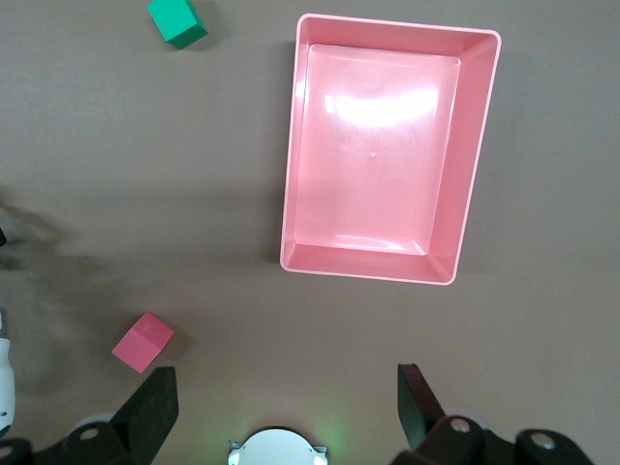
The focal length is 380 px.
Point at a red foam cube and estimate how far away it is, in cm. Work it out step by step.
Pixel: (142, 343)
Edge pixels: (129, 330), (157, 354)
Size in pixels = sqrt((157 - 129)**2 + (354 - 330)**2) = 37 px
Physical size ~ 5.9 cm
Depth = focal length * physical size / size in pixels = 380 * 5.9 / 37 = 60.6 cm
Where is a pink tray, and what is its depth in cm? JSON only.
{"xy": [390, 96], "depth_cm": 54.4}
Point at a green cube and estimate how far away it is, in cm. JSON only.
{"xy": [177, 19], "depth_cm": 48.1}
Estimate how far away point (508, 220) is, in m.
0.587
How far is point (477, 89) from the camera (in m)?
0.478
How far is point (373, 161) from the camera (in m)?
0.569
